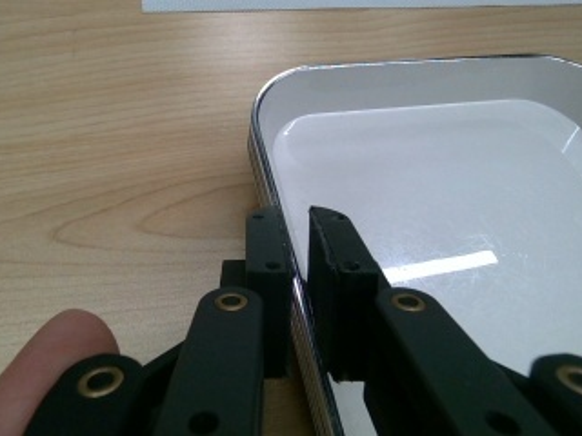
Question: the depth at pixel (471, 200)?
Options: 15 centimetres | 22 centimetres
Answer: 15 centimetres

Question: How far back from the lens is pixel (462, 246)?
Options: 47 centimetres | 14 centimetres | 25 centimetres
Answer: 14 centimetres

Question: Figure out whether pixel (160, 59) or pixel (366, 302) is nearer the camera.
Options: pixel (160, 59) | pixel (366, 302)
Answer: pixel (366, 302)

